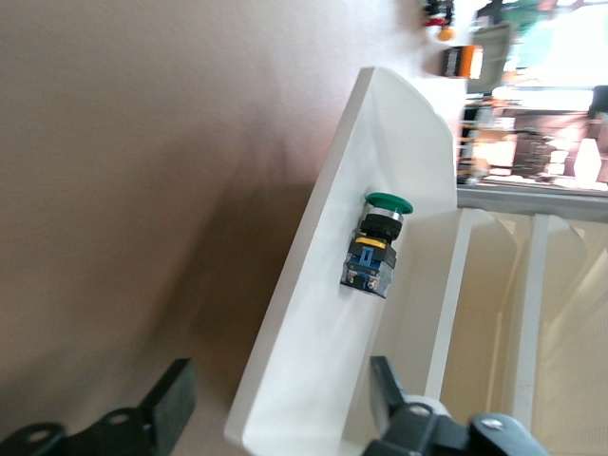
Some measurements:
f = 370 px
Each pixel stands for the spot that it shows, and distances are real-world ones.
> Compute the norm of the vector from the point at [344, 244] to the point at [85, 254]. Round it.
17 cm
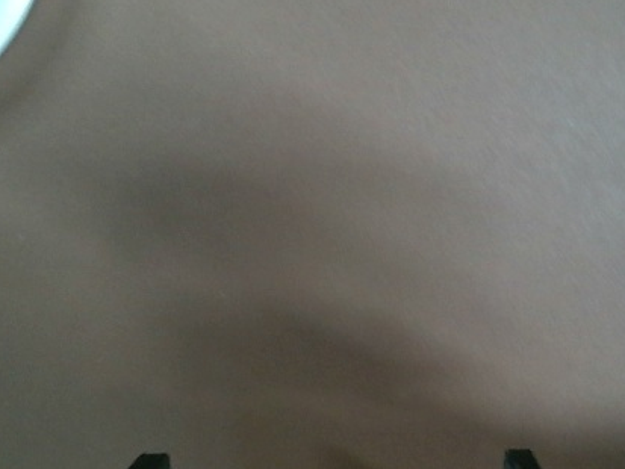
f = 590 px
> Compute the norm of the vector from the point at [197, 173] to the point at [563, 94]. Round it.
12 cm
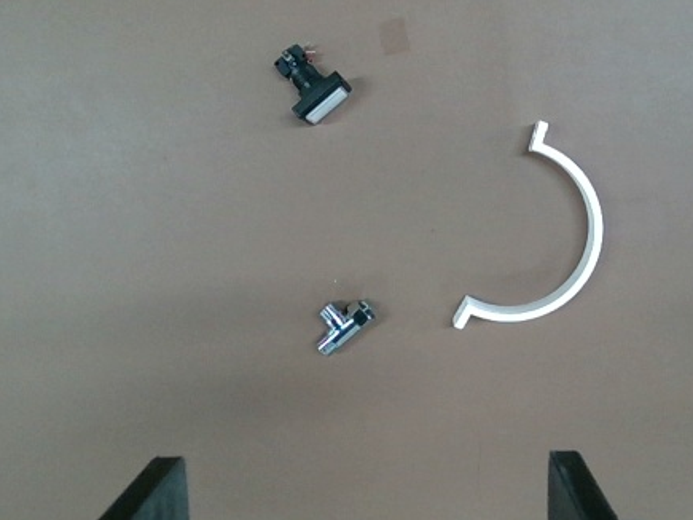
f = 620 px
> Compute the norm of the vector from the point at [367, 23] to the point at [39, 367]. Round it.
45 cm
